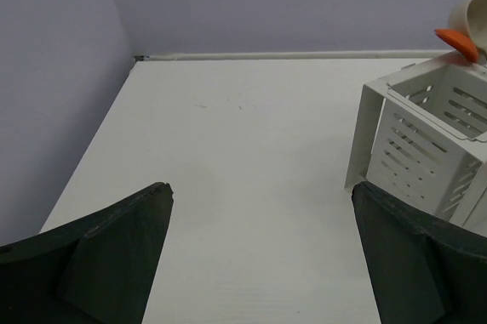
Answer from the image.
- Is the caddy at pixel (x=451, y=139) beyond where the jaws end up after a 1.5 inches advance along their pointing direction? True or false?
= True.
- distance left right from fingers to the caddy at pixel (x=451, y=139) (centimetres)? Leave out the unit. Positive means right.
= +12.2
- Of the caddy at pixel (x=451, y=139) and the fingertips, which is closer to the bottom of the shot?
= The fingertips.
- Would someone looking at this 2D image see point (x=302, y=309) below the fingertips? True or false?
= True.
